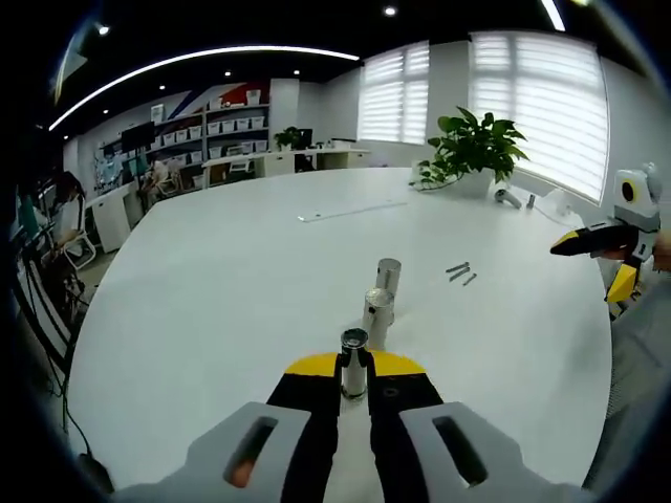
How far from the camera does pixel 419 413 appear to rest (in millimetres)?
54

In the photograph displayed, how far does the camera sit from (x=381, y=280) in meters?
0.186

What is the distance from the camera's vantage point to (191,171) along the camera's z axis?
382.3 cm

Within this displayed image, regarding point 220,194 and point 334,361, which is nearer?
point 334,361

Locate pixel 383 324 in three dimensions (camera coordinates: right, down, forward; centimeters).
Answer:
(2.4, 4.8, 15.0)

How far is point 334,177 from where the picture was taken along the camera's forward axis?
870 millimetres

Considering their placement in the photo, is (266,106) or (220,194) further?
(266,106)

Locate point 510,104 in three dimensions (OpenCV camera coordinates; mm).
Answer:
(1773, -1675, 1519)

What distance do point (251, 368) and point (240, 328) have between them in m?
0.050

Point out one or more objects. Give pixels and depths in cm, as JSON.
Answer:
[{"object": "end pin", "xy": [354, 353], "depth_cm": 10.6}]

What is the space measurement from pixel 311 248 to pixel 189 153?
532.8cm

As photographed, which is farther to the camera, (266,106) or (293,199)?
(266,106)

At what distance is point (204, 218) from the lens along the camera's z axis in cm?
45.3

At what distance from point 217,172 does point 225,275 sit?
16.291 ft

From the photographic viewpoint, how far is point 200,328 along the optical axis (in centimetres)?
18.1

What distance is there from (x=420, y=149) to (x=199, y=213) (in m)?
3.143

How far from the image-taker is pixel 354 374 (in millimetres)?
115

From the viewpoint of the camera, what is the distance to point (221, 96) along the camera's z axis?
3540 millimetres
